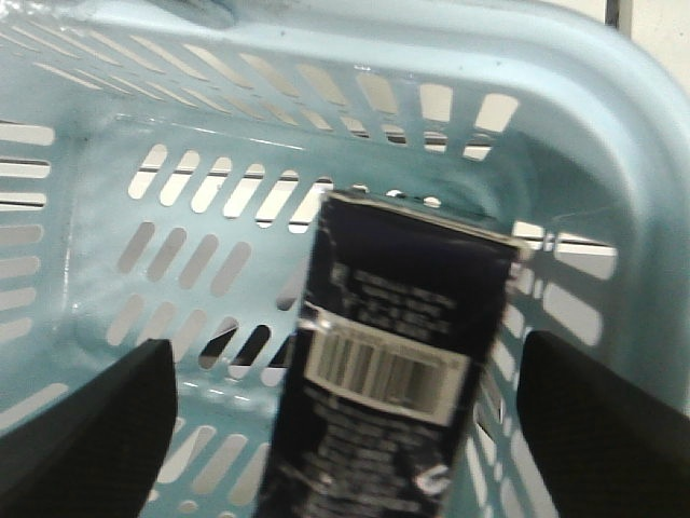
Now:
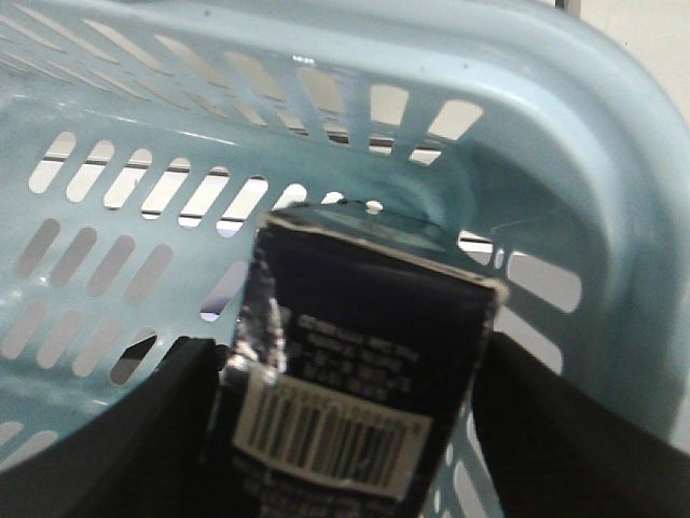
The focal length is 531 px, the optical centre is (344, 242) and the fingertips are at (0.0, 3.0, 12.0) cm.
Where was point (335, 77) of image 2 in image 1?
[389, 80]
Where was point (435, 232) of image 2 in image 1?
[490, 224]
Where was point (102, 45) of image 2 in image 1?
[196, 66]
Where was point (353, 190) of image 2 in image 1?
[412, 187]
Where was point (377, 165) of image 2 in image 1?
[434, 163]
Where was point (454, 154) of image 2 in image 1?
[502, 148]
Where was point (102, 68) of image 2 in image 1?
[194, 86]
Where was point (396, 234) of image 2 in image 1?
[443, 214]
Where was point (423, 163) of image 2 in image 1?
[476, 159]
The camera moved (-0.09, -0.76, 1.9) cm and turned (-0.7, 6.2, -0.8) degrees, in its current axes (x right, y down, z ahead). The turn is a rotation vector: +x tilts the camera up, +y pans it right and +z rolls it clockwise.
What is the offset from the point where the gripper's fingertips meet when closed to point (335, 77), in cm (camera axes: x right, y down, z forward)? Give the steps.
Match in image 1: (389, 80)
Lens distortion: small
Corrected for the turn = (389, 80) rotated by (0.7, -6.2, 0.8) degrees = (334, 74)
Shift in y = 74 - 77 = -3 px, too small to triangulate
Depth by eye ≈ 11.1 cm
Right of the camera = (x - centre x) · depth / focal length = (335 - 344) · 11.1 / 531 = -0.2 cm
Down from the camera = (y - centre y) · depth / focal length = (77 - 242) · 11.1 / 531 = -3.4 cm
From the fingertips = (right, down, depth) - fingertips = (-0.2, -3.4, 11.1) - (0.0, 3.0, 12.0) = (-0.2, -6.4, -0.9) cm
Is that point where the fingertips would close? no
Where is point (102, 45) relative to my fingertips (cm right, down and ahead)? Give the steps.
Match in image 1: (196, 66)
Lens distortion: small, but the point shifts too little to triangulate reliably
Depth by eye ≈ 13.4 cm
Right of the camera = (x - centre x) · depth / focal length = (102 - 344) · 13.4 / 531 = -6.1 cm
Down from the camera = (y - centre y) · depth / focal length = (45 - 242) · 13.4 / 531 = -5.0 cm
From the fingertips = (right, down, depth) - fingertips = (-6.1, -5.0, 13.4) - (0.0, 3.0, 12.0) = (-6.1, -8.0, 1.4) cm
Is that point where the fingertips would close? no
